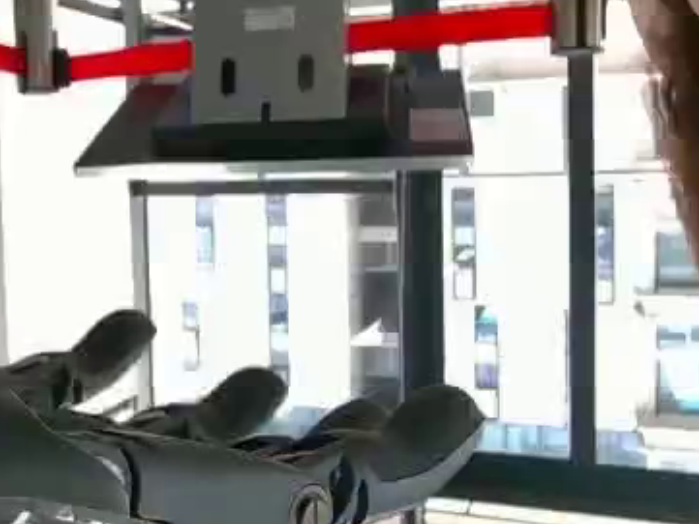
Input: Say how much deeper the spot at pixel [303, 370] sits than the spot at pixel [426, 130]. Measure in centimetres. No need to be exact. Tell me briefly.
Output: I'd say 258 centimeters.
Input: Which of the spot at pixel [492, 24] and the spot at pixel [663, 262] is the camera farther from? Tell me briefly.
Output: The spot at pixel [663, 262] is farther.
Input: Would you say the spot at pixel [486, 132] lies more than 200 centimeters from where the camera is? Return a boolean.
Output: True
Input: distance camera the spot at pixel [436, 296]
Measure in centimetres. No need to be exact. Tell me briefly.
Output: Somewhere near 345 centimeters.
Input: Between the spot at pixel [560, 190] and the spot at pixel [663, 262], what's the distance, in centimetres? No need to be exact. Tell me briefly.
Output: Roughly 45 centimeters.
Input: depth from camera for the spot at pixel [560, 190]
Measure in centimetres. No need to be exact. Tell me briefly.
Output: Looks like 337 centimeters.
